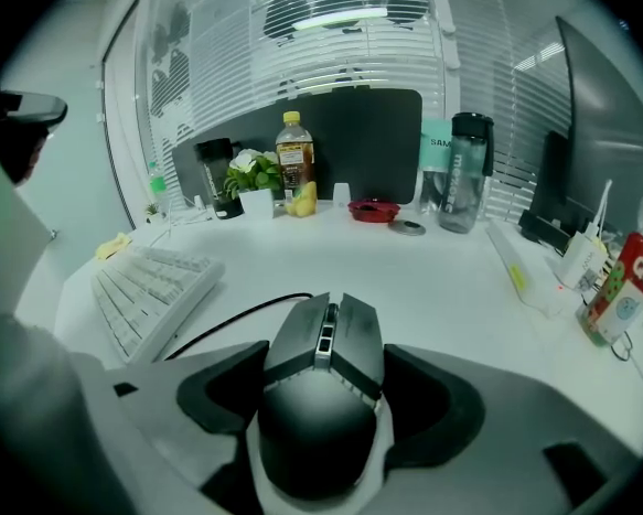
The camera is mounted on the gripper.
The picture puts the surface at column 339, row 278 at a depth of 17.8 centimeters.
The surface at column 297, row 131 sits 26.1 centimeters from the camera.
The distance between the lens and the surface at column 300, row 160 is 27.9 centimeters.
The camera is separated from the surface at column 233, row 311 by 14.8 centimeters.
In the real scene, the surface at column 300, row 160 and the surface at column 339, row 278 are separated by 23.2 centimeters, point to point.
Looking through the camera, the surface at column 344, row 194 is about 36.1 centimeters away.
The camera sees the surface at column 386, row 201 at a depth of 34.2 centimeters.
